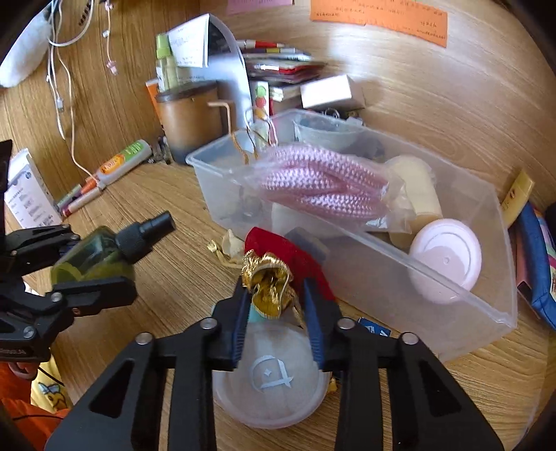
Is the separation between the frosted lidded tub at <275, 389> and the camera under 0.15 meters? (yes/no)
yes
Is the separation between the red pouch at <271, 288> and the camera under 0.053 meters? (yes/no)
no
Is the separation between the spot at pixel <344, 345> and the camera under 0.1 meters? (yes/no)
yes
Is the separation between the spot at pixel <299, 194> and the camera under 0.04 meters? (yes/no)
no
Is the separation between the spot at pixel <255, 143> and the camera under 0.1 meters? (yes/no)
no
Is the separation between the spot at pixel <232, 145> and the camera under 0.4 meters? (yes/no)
yes
